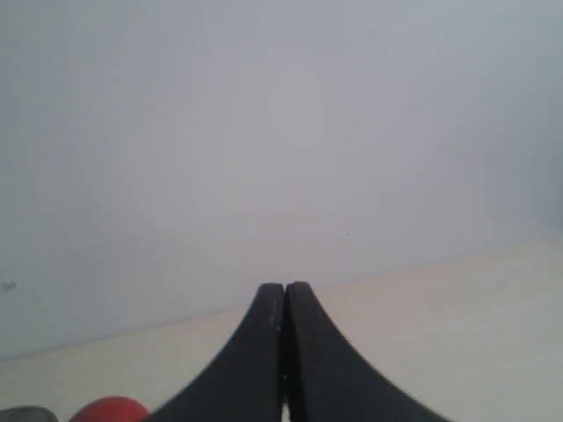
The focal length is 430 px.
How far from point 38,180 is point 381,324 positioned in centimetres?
54.7

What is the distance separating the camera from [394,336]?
22.13 inches

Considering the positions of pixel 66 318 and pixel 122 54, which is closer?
pixel 122 54

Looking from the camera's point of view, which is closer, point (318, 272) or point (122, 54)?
point (122, 54)

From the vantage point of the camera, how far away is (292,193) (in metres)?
0.70

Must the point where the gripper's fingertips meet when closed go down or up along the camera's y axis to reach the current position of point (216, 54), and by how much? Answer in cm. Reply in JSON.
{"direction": "up", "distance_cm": 24.0}

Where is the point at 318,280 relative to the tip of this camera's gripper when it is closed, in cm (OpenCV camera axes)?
(6.3, 11.1, 61.5)

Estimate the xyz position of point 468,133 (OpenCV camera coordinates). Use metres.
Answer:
(0.298, -0.099, 0.691)

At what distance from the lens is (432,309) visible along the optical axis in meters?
0.60

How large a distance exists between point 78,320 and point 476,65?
75.4cm

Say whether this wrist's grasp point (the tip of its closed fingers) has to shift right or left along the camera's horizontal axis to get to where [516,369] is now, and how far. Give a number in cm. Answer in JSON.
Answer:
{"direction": "right", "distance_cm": 24.7}

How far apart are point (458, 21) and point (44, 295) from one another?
30.55 inches

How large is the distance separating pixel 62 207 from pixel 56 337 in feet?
0.75

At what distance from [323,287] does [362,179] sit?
0.644 ft

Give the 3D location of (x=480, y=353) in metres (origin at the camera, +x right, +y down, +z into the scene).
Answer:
(0.227, 0.179, 0.494)

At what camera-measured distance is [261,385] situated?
0.231 ft

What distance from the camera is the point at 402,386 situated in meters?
0.47

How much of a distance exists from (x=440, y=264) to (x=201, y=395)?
0.73 metres

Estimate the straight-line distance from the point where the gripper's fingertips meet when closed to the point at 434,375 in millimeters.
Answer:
425

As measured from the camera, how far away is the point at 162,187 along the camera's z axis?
26.77 inches

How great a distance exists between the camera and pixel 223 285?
2.381 feet

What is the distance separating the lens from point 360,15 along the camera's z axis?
0.63 metres

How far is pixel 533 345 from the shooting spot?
489 millimetres

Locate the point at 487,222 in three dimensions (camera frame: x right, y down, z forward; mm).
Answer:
(347, 46, 730)
